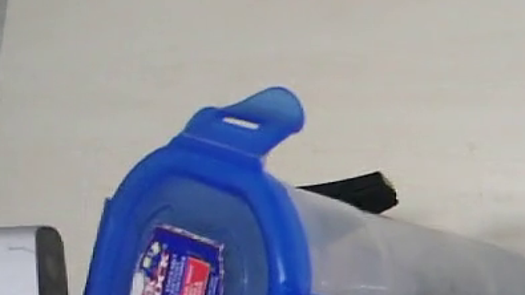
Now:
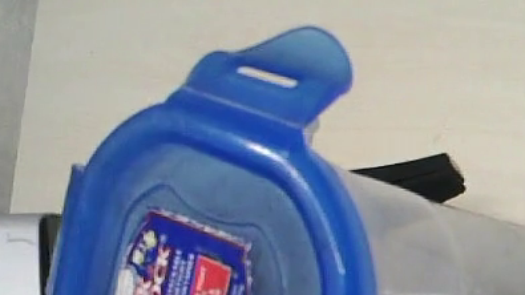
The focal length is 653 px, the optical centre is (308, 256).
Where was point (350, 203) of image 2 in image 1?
[293, 213]
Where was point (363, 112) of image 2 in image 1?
[313, 136]
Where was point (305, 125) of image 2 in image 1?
[262, 155]
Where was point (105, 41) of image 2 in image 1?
[69, 72]
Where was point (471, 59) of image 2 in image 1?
[404, 89]
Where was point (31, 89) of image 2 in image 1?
out of view
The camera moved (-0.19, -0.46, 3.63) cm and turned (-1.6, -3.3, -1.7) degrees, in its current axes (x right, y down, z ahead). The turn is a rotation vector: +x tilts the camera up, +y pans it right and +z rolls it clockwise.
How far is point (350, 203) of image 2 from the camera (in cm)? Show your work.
In image 1: (293, 213)
Lens distortion: small
With the camera's turn undone = (293, 213) rotated by (1.6, 3.3, 1.7) degrees = (332, 195)
Shift in x = 332 - 350 = -18 px
Pixels from centre = 332 - 308 = 24 px
Depth = (focal length * move right - pixels from centre * move ahead) / shift = (653 * (-0.19) - 24 * 3.63) / (-18) = (-124.07 - 87.12) / (-18) = -211.19 / (-18) = 11.7 cm
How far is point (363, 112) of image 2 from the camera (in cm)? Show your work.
In image 1: (313, 136)
Lens distortion: small
With the camera's turn undone = (313, 136) rotated by (1.6, 3.3, 1.7) degrees = (355, 118)
Shift in x = 355 - 363 = -8 px, too small to triangulate
Depth ≈ 35.2 cm
